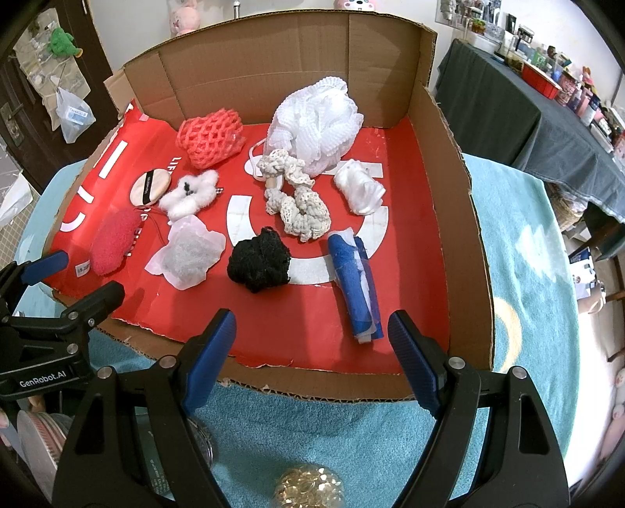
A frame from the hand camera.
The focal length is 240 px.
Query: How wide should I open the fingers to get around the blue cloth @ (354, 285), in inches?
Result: 0.9 inches
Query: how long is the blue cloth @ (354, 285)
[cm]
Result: 7.2 centimetres
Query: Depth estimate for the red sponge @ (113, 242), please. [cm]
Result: 16.7 centimetres
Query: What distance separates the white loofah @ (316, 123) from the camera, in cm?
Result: 17.4 centimetres
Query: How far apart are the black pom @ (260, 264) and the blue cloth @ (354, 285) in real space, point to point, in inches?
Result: 2.3 inches
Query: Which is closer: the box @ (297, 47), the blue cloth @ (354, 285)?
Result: the blue cloth
